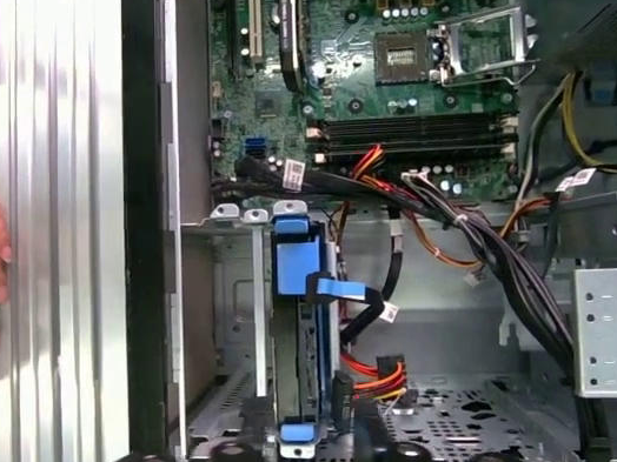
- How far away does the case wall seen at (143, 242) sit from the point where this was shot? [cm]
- 22.6 cm from the camera.
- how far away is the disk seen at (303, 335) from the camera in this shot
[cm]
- About 24.1 cm from the camera.
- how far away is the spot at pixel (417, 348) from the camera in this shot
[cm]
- About 38.7 cm.
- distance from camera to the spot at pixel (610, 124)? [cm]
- Looks like 38.0 cm.
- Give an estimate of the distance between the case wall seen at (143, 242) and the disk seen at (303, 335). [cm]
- ~9.3 cm
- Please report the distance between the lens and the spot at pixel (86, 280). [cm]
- About 40.4 cm.
